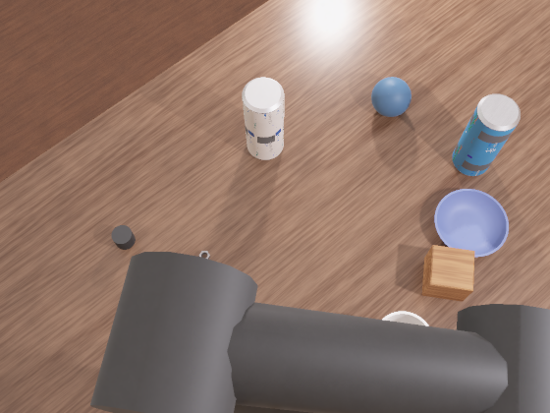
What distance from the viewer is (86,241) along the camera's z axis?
0.861 meters

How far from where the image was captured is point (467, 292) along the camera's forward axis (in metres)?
0.785

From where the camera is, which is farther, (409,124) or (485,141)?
(409,124)

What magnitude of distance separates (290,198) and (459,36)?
380 mm

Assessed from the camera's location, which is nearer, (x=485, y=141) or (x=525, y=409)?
(x=525, y=409)

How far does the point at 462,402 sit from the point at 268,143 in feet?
1.720

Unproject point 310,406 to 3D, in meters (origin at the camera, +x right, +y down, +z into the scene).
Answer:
(0.022, 0.120, 0.382)

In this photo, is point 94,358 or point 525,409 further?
point 94,358

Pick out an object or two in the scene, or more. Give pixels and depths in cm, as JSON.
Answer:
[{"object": "block", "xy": [448, 272], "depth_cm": 78.4}, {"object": "bowl", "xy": [471, 221], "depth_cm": 86.2}, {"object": "can", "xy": [485, 134], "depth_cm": 79.0}]

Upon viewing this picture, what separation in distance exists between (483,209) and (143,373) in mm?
639

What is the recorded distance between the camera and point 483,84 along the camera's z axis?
0.954 metres

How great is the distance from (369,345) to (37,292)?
1.909ft

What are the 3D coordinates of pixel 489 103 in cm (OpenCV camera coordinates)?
(26.4, -12.6, 78.4)

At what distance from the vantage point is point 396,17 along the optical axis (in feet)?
3.297

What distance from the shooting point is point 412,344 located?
1.292 feet

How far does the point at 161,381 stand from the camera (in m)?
0.337

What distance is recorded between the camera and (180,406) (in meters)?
0.335

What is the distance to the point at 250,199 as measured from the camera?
2.897 feet
